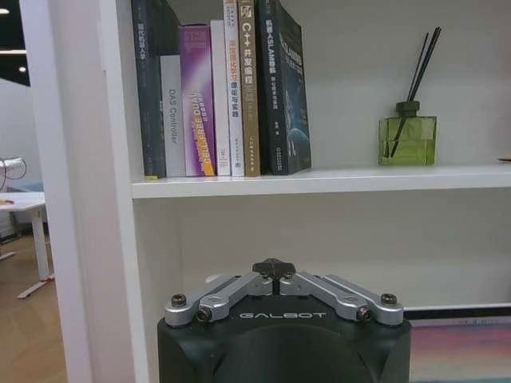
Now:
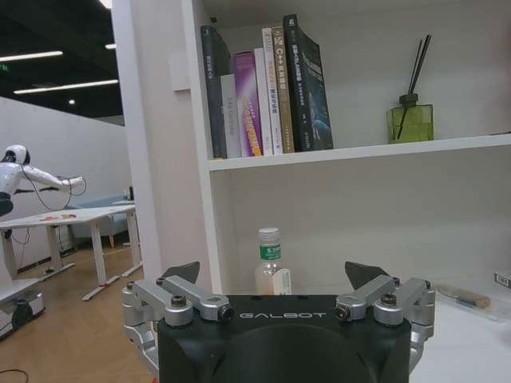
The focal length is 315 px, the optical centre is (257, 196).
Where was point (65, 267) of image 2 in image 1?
[2, 257]
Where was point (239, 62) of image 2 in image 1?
[187, 38]
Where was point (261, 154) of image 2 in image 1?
[214, 173]
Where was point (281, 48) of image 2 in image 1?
[249, 22]
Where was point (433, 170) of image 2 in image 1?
[428, 196]
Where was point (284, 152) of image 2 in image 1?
[246, 173]
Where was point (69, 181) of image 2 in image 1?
[3, 163]
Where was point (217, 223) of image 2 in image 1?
[145, 270]
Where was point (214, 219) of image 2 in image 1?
[139, 267]
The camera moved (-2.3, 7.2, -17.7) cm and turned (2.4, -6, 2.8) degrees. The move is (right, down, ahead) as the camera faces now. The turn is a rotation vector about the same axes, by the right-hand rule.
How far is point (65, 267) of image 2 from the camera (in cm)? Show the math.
Match in image 1: (2, 257)
Lens distortion: small
With the camera's turn undone = (2, 257) rotated by (-2.4, 6, -2.8) degrees = (54, 277)
Disparity in x = 54 − 65 = -11 px
Pixels from centre = 54 − 257 = -203 px
Depth = (focal length × move right − pixels from centre × move ahead) ÷ disparity = (315 × (-2.3) − (-203) × (-17.7)) ÷ (-11) = (-724.5 − 3593.1) ÷ (-11) = -4317.6 ÷ (-11) = 392.5 cm
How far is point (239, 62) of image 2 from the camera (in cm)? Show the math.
Match in image 1: (187, 38)
Lens distortion: small
With the camera's turn undone = (187, 38) rotated by (-2.4, 6, -2.8) degrees = (215, 60)
Disparity in x = 215 − 239 = -24 px
Pixels from centre = 215 − 257 = -42 px
Depth = (focal length × move right − pixels from centre × move ahead) ÷ disparity = (315 × (-2.3) − (-42) × (-17.7)) ÷ (-24) = (-724.5 − 743.4) ÷ (-24) = -1467.9 ÷ (-24) = 61.2 cm
